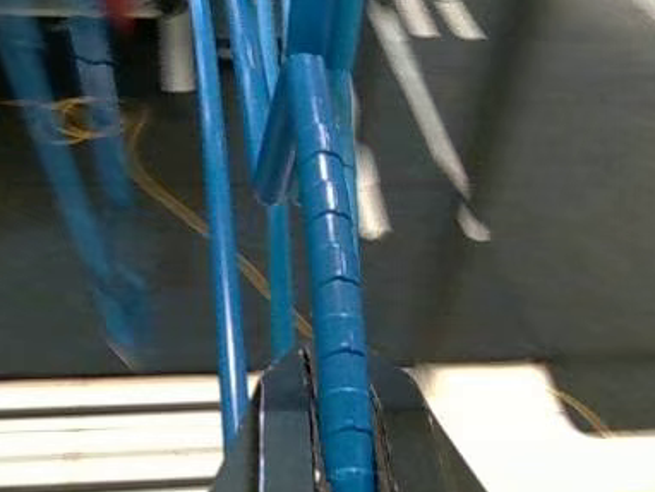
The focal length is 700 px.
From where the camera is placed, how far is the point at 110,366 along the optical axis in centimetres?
90.5

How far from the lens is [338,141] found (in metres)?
0.099

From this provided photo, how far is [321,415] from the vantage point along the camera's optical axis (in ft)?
0.259

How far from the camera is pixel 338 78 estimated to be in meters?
0.116

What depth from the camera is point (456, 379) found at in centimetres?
101.2

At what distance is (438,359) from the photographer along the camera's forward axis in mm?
1019

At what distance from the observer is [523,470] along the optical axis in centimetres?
94.1

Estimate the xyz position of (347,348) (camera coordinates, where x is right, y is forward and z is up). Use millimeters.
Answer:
(2, 81, -12)

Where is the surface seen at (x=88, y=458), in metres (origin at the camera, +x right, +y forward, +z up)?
(-0.307, 0.842, -0.272)

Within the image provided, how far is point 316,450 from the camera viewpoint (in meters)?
0.078

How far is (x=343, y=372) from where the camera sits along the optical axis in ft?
0.263

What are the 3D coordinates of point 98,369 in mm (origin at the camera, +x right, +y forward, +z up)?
(-311, 898, -167)
